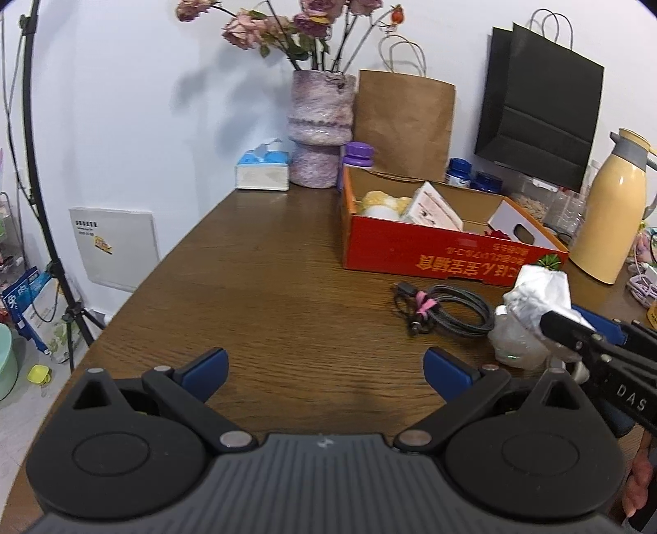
pixel of the red cardboard box: 431,255
crumpled white wad pixel: 540,290
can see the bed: no
spatial distance the brown table seen at 287,288 to the spot at 299,521: 298 millimeters
